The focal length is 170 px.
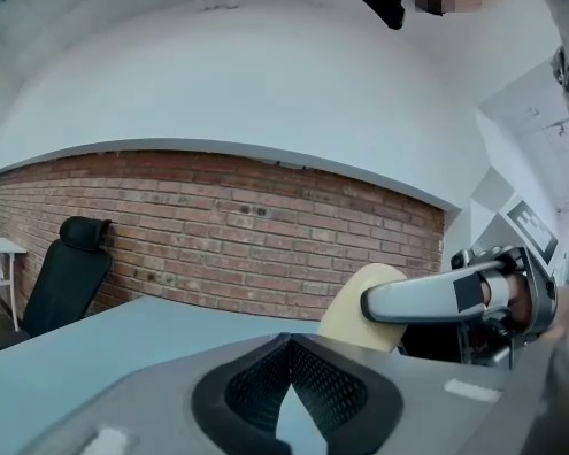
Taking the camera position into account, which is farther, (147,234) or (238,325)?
(147,234)

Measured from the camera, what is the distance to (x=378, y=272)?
11.6 cm

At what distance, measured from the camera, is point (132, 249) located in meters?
0.646

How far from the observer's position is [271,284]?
692mm

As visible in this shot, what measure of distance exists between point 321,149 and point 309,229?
0.327m

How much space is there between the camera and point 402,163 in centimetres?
69.6

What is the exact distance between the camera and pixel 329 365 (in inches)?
2.29

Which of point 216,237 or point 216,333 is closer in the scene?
point 216,333

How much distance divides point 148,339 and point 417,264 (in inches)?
46.37

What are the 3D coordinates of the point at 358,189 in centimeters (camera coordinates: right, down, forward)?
(35.2, -19.1, 80.0)

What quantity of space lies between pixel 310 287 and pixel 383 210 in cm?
52.3

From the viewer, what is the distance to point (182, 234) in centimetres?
68.3

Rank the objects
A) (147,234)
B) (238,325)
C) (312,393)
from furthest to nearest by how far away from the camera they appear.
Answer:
(147,234)
(238,325)
(312,393)

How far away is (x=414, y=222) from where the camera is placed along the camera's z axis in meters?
0.816

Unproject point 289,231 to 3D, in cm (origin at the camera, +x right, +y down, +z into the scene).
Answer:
(2.0, 1.6, 73.4)

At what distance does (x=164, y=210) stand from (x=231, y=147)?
0.399 m

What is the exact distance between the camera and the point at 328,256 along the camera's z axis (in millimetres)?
736

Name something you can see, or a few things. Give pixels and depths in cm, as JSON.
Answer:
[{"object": "soap", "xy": [354, 305], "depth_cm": 10.6}]
